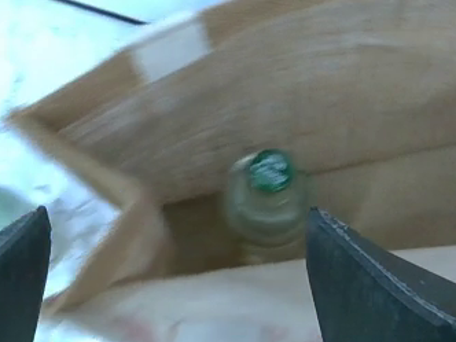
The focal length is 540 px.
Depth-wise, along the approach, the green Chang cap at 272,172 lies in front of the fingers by 11 cm.
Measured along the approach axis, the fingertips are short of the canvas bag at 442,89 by 18 cm.
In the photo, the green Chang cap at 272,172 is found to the right of the gripper.
